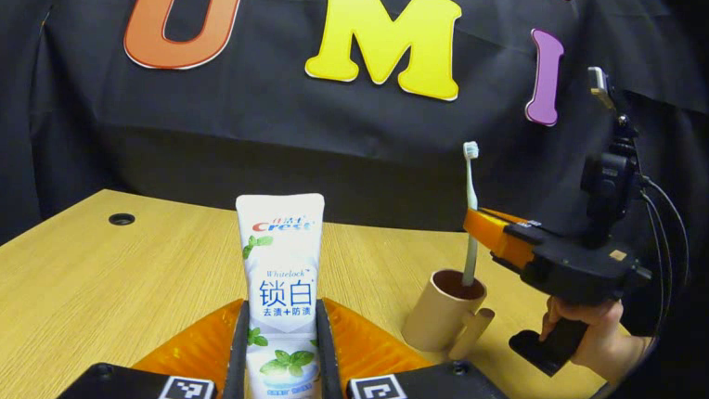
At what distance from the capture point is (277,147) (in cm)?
58.2

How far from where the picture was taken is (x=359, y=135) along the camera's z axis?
626 mm

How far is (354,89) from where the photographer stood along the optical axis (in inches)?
23.41

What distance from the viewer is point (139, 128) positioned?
476mm

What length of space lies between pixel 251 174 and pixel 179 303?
35.4 cm

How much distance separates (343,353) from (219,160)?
22.19 inches

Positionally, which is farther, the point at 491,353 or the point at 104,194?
the point at 104,194

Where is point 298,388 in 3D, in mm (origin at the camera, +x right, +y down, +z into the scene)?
(-19, 97, 107)

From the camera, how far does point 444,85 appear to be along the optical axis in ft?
2.080

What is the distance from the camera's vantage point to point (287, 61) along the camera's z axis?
53.9 cm

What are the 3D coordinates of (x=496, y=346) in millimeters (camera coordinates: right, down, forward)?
(219, 237, 347)

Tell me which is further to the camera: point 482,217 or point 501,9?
point 501,9

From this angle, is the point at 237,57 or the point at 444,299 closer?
the point at 444,299

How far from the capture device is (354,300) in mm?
410

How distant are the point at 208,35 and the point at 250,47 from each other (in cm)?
9.6

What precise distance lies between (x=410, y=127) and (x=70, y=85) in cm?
80.1

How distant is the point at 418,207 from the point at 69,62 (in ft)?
3.107

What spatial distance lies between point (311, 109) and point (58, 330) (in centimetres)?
61.1

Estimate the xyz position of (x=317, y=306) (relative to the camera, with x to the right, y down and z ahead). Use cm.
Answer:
(-1.5, 5.7, 13.1)

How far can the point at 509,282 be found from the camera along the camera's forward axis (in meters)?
0.507

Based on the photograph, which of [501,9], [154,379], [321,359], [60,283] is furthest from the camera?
[501,9]

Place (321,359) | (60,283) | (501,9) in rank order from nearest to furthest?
(321,359) < (60,283) < (501,9)

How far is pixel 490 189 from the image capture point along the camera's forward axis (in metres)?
0.770
